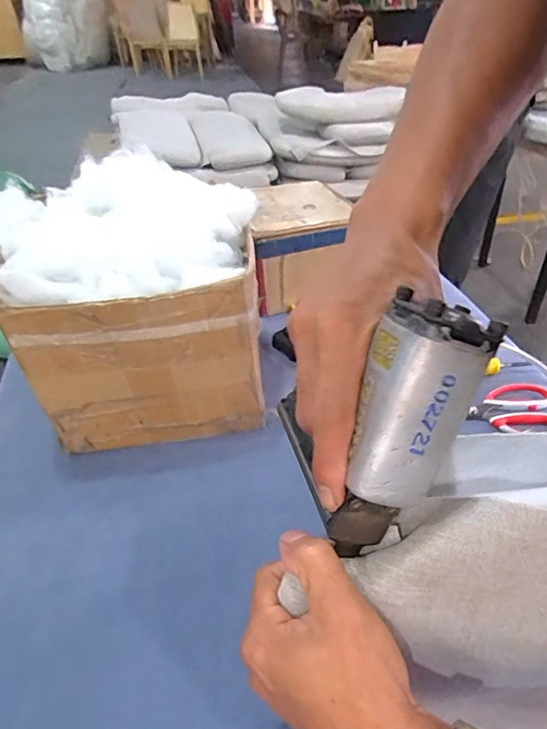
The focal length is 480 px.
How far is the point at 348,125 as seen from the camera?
168.9 cm

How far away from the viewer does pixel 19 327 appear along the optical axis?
1.580 feet

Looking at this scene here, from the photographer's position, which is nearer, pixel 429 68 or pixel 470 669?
pixel 470 669

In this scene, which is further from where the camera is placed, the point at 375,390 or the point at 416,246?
the point at 416,246

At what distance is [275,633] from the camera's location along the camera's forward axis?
222mm

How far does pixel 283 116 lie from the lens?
1.872m

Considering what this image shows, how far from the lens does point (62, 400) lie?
1.770 feet

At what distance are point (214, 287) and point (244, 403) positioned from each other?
15.1cm

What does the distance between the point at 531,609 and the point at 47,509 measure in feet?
1.583

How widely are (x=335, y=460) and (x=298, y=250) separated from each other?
0.604 metres

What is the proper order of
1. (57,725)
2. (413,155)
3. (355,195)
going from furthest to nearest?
(355,195) > (57,725) > (413,155)

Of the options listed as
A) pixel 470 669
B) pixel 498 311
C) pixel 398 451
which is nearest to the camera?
pixel 398 451

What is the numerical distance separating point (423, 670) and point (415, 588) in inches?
2.48

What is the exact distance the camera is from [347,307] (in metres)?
0.230

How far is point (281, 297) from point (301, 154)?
98.0 cm

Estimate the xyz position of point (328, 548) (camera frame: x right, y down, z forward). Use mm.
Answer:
(28, 92, 224)

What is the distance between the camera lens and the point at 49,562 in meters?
0.464

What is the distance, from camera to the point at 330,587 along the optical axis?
0.212 meters

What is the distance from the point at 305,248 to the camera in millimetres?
784

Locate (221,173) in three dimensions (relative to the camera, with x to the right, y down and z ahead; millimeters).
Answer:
(-146, -569, 1655)

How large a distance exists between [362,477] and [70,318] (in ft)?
1.190

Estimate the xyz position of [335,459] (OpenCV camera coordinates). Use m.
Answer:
(0.029, 0.045, 0.216)

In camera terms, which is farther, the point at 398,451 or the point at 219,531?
the point at 219,531
